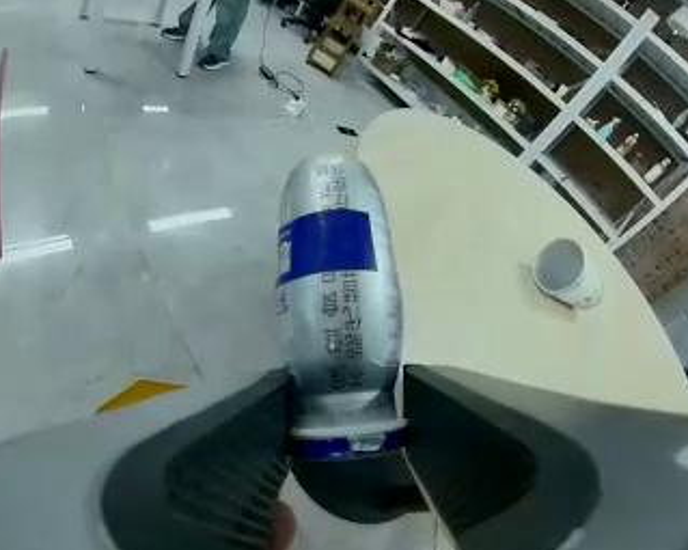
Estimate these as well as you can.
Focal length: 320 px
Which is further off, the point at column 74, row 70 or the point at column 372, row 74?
It's the point at column 372, row 74.
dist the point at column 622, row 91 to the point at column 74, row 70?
Approximately 361 cm.
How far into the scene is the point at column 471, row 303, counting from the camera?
About 29 cm from the camera.
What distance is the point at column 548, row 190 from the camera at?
I'd estimate 79 cm.
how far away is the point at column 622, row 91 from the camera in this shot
I'd estimate 184 cm.
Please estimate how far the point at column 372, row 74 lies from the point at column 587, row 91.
Roughly 227 cm in a straight line.
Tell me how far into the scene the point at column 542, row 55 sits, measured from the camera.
Somewhere near 234 cm.
